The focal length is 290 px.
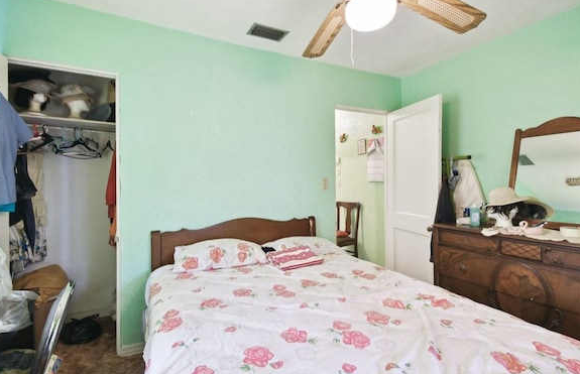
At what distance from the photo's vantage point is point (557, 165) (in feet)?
6.82

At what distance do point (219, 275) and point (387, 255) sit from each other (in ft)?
6.96

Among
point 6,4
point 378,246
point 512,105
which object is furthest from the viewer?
point 378,246

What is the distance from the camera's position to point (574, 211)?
6.50 ft

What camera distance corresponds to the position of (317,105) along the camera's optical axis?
288cm

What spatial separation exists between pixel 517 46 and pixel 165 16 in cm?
278

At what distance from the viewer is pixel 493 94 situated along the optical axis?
2.45 m

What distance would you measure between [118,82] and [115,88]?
0.75ft

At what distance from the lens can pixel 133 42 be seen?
85.3 inches

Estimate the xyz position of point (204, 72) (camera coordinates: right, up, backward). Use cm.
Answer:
(-72, 97, -240)

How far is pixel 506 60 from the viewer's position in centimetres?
235

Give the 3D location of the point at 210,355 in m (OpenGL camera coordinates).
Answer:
(-0.29, -0.61, -1.06)

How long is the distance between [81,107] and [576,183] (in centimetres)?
384

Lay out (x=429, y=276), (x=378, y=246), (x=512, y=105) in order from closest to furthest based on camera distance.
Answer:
(x=512, y=105)
(x=429, y=276)
(x=378, y=246)

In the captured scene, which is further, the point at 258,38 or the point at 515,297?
the point at 258,38

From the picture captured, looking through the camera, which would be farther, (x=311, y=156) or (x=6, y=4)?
(x=311, y=156)

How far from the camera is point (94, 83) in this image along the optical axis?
2.73 metres

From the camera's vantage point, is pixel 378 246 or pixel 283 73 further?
pixel 378 246

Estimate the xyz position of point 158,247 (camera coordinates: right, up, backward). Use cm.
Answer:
(-102, -47, -224)

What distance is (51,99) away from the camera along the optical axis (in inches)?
95.9

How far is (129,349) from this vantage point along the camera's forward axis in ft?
7.19

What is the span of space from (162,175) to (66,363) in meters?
1.45

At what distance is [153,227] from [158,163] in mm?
500
